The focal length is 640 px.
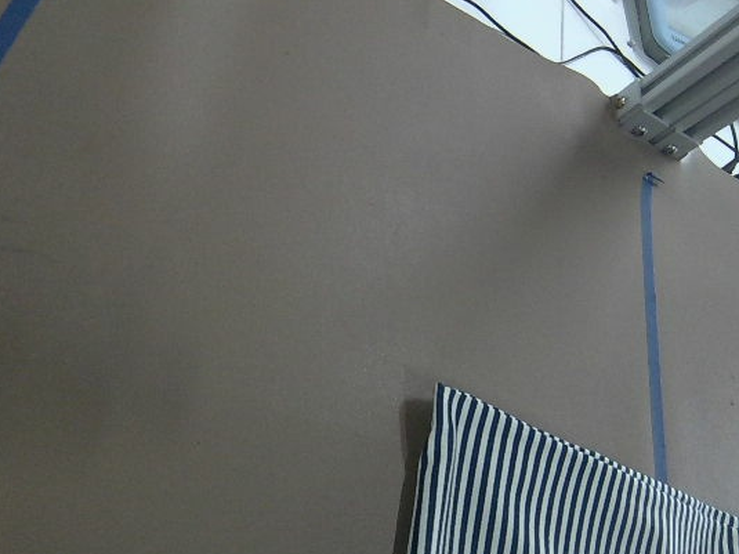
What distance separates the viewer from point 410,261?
347 millimetres

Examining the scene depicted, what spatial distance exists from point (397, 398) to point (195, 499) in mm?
106

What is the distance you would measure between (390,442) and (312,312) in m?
0.07

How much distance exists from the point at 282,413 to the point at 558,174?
0.26 meters

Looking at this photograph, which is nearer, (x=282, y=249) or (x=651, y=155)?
(x=282, y=249)

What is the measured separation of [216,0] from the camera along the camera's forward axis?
13.89 inches

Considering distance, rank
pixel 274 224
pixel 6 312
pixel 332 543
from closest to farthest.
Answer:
pixel 6 312, pixel 332 543, pixel 274 224

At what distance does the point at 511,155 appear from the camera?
420 mm

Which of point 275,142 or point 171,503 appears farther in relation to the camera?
point 275,142

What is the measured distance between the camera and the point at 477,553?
29.7 centimetres

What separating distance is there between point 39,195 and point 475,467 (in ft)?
0.76

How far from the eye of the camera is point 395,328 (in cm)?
32.6

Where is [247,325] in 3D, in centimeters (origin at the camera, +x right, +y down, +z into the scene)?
(-5.5, 2.2, 28.9)

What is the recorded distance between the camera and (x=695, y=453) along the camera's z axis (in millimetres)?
394

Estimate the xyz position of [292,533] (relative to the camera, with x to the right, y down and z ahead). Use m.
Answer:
(-0.032, 0.106, 0.262)

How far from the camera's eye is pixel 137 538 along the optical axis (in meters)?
0.23

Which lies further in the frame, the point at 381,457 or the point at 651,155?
the point at 651,155

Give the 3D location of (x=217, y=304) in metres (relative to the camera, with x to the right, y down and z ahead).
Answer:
(-0.068, 0.012, 0.285)

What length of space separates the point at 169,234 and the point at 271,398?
0.09 meters

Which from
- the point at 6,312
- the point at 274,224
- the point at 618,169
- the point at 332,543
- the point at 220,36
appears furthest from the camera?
the point at 618,169

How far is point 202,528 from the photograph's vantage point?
0.25m

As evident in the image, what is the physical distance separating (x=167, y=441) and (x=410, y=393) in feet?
0.39

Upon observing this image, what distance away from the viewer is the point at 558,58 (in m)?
0.69
